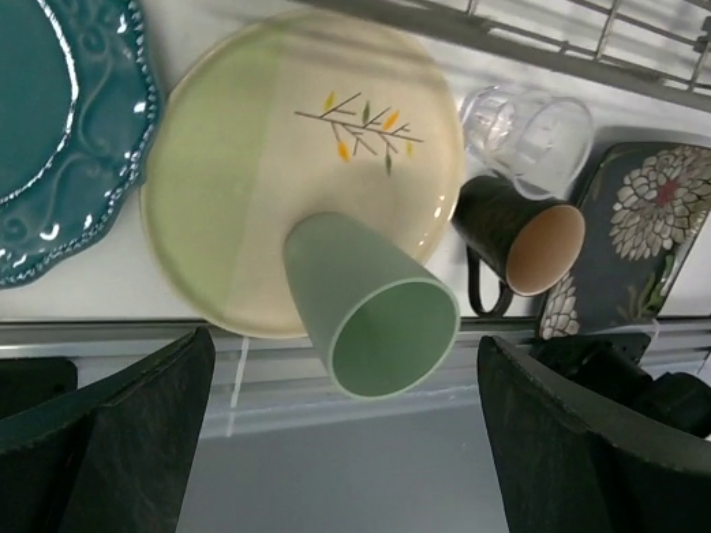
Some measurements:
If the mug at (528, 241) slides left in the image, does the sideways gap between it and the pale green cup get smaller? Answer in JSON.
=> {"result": "yes"}
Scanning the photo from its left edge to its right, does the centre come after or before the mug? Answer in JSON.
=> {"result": "before"}
